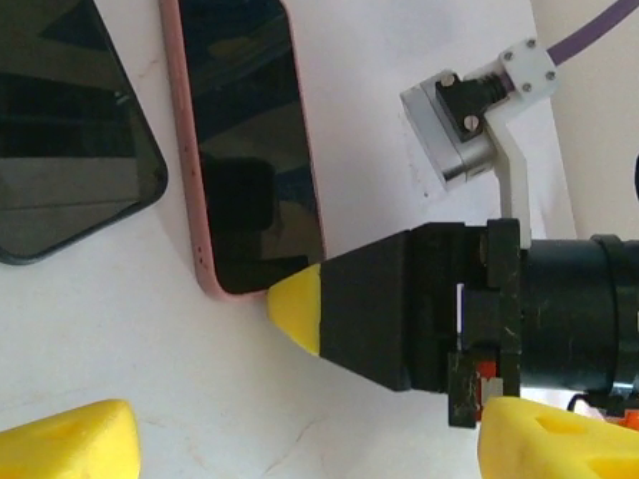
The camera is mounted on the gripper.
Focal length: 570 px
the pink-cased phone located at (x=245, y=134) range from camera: 25.6 cm
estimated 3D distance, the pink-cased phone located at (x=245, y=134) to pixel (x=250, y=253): 5.5 cm
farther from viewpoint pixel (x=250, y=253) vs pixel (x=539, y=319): pixel (x=250, y=253)
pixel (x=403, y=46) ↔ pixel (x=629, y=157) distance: 36.0 cm
